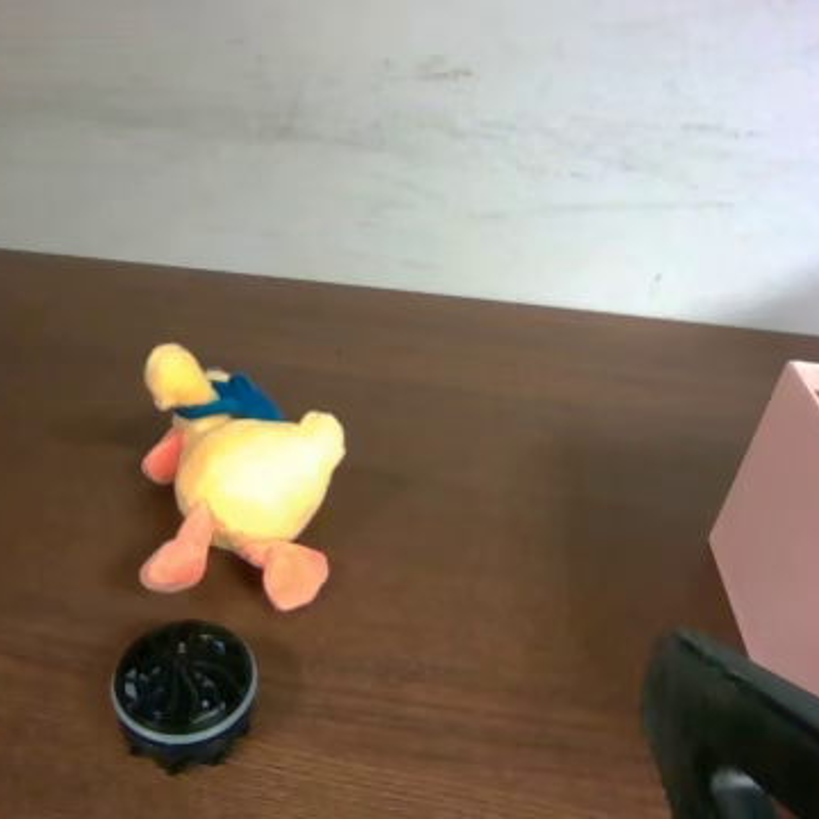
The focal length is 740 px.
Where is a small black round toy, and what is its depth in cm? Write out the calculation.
Location: (185, 683)
Endpoints: (184, 622), (184, 765)
Size in pixels = 765 − 622 = 143 px
Actual size ≈ 4.9 cm
Distance = focal length × actual size ÷ size in pixels = 740 × 4.9 ÷ 143 = 25.4 cm
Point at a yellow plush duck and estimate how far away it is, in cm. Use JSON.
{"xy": [244, 462], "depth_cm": 32.3}
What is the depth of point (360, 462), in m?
0.415
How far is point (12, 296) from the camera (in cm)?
58.5
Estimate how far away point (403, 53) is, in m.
0.523
